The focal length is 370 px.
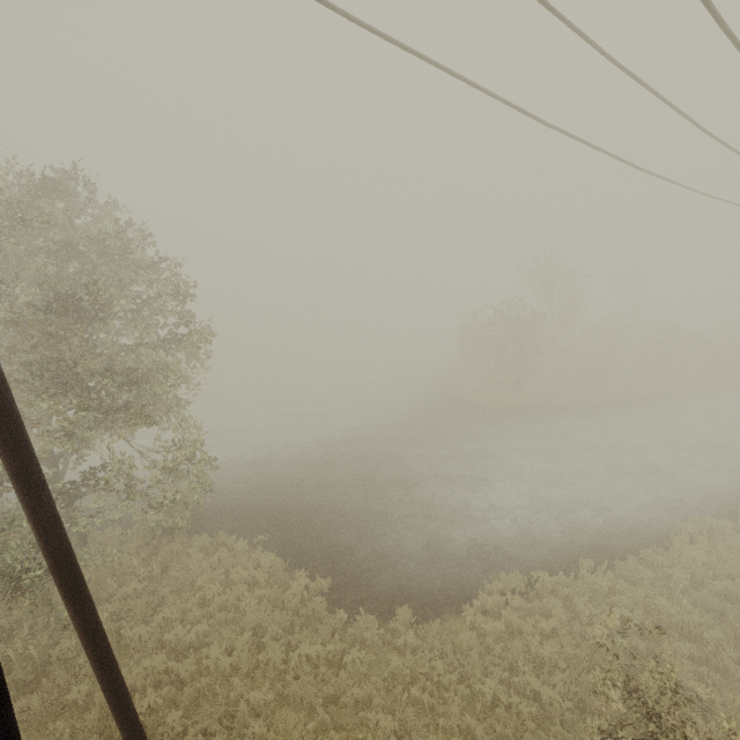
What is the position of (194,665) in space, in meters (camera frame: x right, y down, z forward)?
(-3.89, 6.57, 8.23)

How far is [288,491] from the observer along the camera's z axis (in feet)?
50.6

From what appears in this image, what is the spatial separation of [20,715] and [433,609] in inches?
349

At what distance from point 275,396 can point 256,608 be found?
2092 cm

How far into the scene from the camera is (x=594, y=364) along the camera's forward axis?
2881cm

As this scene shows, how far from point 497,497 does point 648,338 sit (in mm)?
32748

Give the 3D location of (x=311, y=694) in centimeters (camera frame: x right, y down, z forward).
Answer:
(-116, 645, 736)

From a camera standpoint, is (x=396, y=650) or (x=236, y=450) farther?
(x=236, y=450)

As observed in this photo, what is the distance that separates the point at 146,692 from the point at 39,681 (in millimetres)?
2518

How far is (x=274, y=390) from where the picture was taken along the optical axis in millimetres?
31281

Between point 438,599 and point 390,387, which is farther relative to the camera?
point 390,387

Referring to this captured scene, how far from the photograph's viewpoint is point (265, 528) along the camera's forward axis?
13.1 meters

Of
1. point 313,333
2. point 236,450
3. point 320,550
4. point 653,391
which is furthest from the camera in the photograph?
point 313,333

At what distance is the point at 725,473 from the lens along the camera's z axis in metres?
15.9

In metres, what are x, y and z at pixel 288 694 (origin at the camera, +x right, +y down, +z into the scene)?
(-1.70, 6.78, 7.73)

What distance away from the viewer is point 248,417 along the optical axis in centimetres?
2473

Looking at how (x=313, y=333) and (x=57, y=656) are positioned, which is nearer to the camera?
(x=57, y=656)

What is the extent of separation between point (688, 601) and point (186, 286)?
15.7 metres

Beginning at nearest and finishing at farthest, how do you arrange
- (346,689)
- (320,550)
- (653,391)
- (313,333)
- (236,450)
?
(346,689), (320,550), (236,450), (653,391), (313,333)

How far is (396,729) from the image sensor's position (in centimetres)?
666

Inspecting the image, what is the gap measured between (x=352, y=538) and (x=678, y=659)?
8.48 m

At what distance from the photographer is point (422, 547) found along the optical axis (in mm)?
11984
